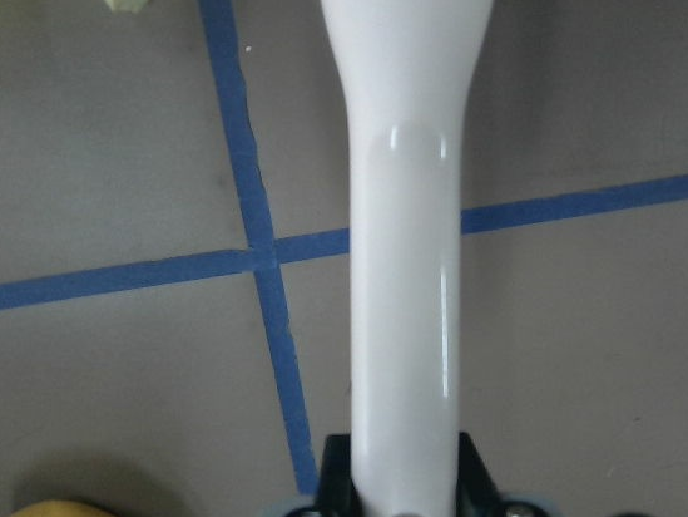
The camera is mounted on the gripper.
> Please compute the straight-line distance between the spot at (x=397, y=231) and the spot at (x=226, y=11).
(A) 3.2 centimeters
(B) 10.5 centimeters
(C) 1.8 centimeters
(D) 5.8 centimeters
B
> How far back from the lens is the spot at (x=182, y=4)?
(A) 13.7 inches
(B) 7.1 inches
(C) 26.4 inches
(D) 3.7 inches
B
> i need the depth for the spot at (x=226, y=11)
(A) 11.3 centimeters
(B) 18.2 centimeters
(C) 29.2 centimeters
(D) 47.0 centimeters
B
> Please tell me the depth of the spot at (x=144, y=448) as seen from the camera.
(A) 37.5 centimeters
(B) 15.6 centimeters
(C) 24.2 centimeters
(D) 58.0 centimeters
C
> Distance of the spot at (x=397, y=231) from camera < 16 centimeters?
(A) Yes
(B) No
A
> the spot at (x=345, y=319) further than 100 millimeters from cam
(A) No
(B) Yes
B
